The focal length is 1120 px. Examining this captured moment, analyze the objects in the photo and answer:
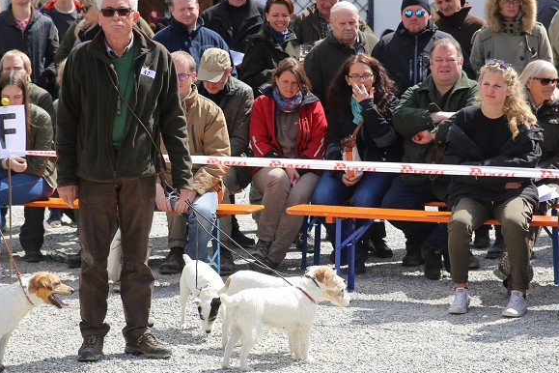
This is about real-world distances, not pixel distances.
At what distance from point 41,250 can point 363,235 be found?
270 centimetres

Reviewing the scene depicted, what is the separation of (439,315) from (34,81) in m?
4.68

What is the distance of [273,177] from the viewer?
841cm

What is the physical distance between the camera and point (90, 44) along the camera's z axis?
5.76 m

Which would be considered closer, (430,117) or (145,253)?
(145,253)

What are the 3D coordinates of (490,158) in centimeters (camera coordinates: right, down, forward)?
(145, -19, 774)

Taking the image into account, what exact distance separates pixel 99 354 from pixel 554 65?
4821mm

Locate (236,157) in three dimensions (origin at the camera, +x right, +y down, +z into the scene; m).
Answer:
(-0.32, -0.21, 8.35)

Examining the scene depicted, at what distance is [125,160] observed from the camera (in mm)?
5784

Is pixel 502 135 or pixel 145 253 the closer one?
pixel 145 253

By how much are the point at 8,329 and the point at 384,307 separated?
2.70 metres

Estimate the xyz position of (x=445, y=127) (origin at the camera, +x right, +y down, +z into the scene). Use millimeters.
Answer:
(1198, -429, 8139)

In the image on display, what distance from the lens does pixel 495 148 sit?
775cm

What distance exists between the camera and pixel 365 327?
6.81 meters

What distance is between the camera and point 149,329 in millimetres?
6224

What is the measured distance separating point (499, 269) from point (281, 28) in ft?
9.82

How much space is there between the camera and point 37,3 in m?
11.7

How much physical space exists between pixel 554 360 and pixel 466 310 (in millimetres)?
1244

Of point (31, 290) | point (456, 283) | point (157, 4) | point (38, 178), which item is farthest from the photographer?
point (157, 4)

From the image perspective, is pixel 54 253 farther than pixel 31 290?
Yes

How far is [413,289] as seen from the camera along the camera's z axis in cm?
795

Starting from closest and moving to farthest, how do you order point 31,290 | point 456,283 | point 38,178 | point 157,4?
1. point 31,290
2. point 456,283
3. point 38,178
4. point 157,4

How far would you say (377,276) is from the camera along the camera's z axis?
27.4 feet
